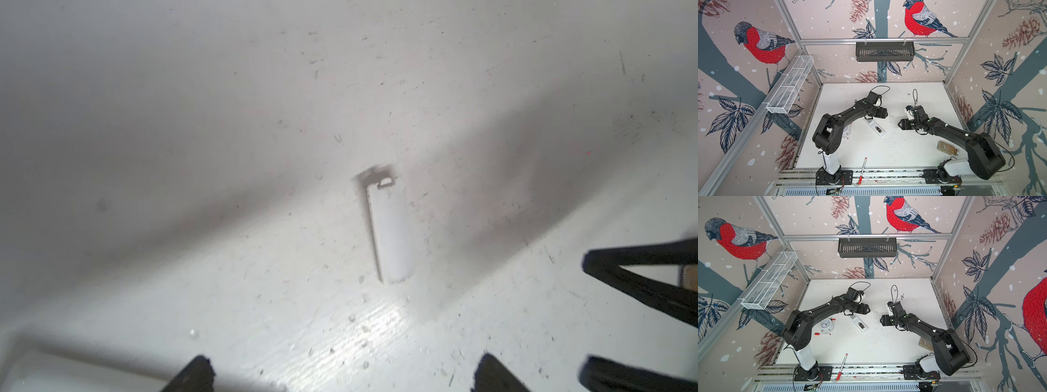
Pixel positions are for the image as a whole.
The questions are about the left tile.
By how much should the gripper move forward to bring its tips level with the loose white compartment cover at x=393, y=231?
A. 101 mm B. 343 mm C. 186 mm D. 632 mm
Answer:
A
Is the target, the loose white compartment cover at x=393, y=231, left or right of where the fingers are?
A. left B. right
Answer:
B
